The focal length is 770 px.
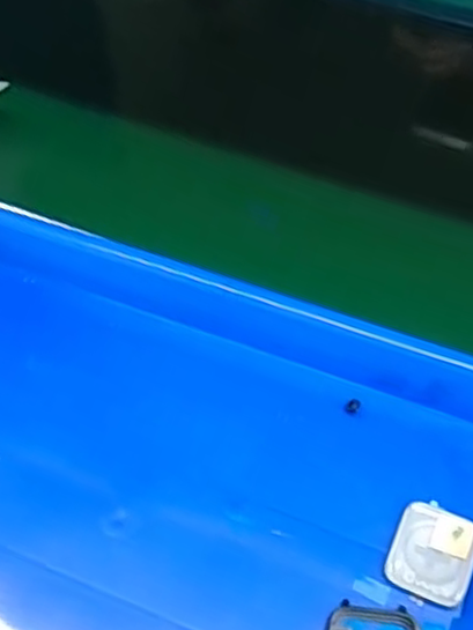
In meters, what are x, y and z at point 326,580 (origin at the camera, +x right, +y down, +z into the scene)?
(0.038, 0.111, 0.314)

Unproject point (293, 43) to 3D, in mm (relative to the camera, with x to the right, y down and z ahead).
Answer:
(74, -352, 1039)

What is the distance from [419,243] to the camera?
0.729 m

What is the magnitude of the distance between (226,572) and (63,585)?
2.71 inches

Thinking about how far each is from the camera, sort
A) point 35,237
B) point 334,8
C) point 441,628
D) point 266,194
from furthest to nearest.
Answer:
point 334,8 > point 266,194 > point 35,237 > point 441,628

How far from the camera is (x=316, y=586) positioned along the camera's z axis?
313 millimetres

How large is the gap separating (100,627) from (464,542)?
156 millimetres

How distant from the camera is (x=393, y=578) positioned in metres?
0.312

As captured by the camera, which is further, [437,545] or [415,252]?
[415,252]

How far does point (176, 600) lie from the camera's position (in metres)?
0.311

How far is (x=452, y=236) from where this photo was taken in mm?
732

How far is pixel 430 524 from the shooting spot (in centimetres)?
32.4

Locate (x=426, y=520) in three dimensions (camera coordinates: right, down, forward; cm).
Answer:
(8.1, 8.8, 32.5)

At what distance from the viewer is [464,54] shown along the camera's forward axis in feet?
2.774

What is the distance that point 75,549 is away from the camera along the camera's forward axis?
32.6cm

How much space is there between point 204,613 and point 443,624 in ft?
0.317

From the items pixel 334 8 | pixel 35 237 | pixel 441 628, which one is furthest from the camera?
pixel 334 8

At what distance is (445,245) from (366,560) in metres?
0.466

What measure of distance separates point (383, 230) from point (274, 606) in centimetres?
47.3

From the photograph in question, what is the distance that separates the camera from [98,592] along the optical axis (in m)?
0.314

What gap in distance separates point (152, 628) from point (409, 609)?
105mm

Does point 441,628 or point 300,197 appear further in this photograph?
point 300,197

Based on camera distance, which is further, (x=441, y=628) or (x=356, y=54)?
(x=356, y=54)
